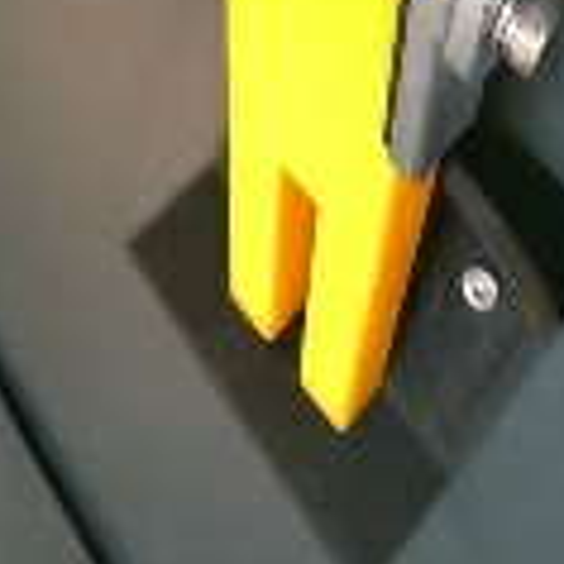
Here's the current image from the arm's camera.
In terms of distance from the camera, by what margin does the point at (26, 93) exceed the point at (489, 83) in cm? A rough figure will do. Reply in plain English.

Along the optical axis, the point at (26, 93) is offset behind the point at (489, 83) by 11 cm.

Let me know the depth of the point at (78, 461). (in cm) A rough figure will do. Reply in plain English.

The distance from the camera to the point at (78, 461) is 35 cm.

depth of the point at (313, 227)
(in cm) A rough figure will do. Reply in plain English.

The camera sees the point at (313, 227) at a depth of 23 cm.

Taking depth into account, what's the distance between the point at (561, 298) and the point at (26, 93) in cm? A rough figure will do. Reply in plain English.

The segment joining the point at (561, 298) and the point at (26, 93) has a length of 26 cm.

